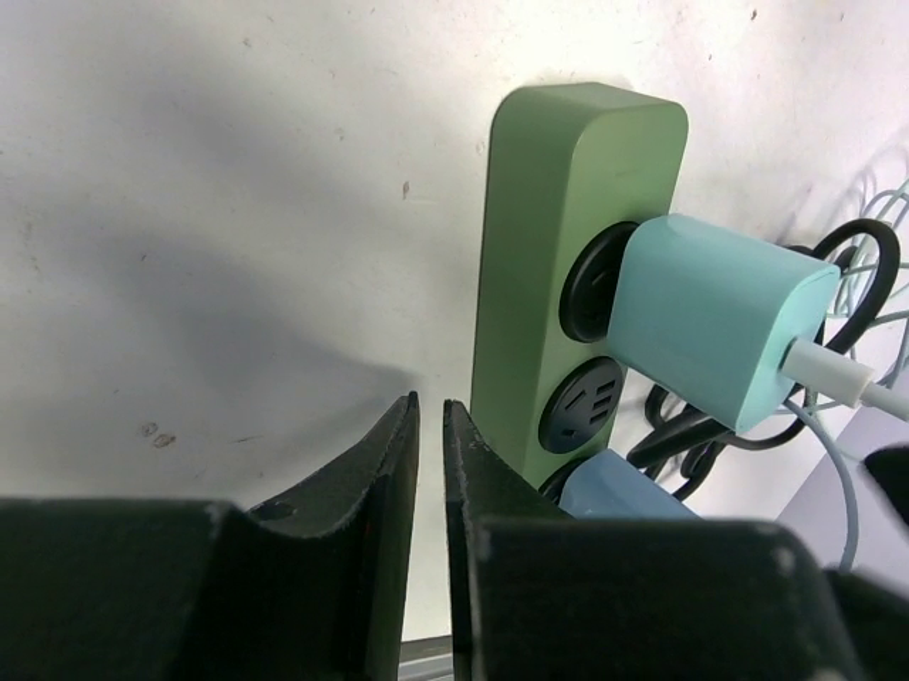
The teal plug at (x=715, y=301) is roughly 0.04 m across.
Measured point to point, the teal plug at (x=715, y=301) and the green power strip at (x=585, y=156) are 0.05 m apart.
